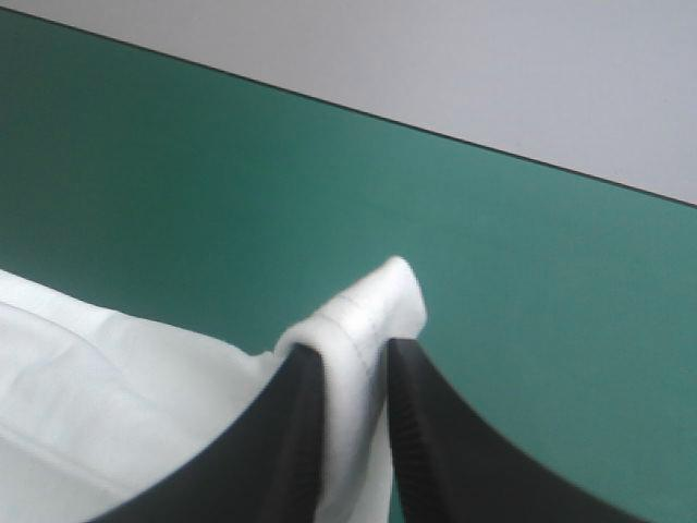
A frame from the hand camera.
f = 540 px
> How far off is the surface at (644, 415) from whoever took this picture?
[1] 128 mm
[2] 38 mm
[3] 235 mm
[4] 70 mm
3
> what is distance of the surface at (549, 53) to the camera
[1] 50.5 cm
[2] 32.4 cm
2
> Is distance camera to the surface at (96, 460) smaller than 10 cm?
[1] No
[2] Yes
1
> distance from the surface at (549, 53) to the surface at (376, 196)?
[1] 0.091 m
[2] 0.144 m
2
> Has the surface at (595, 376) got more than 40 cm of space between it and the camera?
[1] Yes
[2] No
2
